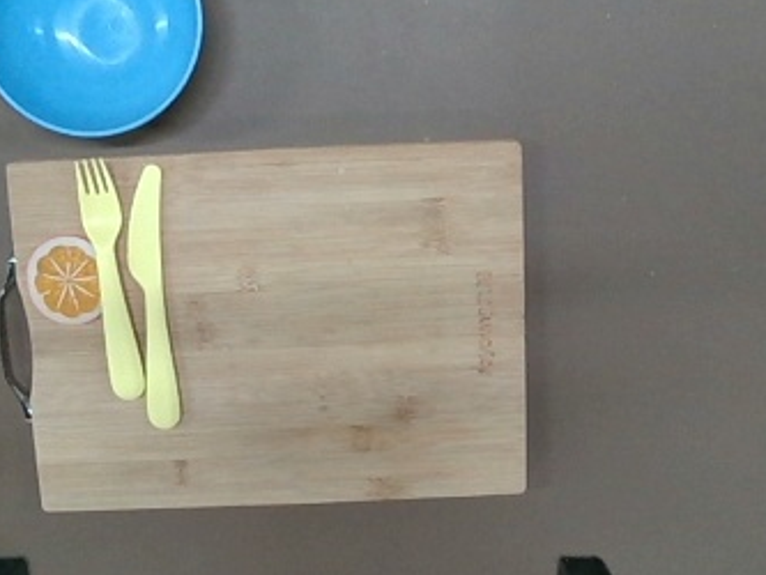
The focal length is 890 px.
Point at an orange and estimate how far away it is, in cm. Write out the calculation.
Pixel: (60, 265)
Edge pixels: (64, 238), (64, 323)
Size in pixels = 323 - 238 = 85 px
Real size ≈ 5.6 cm
Distance = focal length × real size / size in pixels = 890 × 5.6 / 85 = 58.6 cm
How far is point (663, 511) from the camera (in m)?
0.617
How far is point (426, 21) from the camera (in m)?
0.569
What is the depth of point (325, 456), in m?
0.596
